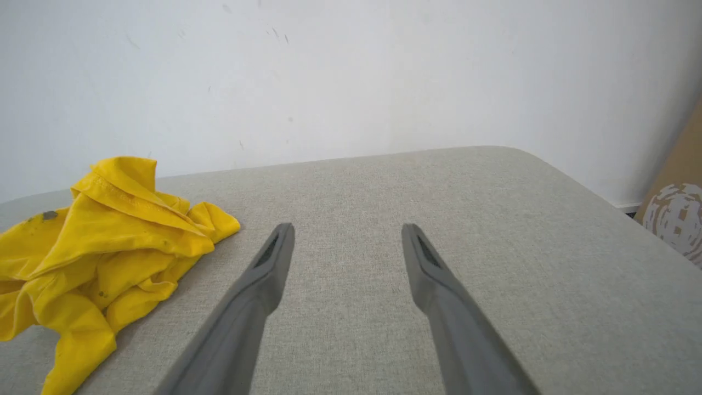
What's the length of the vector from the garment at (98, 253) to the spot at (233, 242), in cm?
11.1 cm

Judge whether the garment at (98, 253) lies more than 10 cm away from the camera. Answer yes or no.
yes

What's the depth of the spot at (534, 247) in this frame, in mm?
252 mm

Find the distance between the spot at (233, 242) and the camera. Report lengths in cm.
28.1 cm

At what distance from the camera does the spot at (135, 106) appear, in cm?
56.4 cm

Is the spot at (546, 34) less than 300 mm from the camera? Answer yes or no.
no

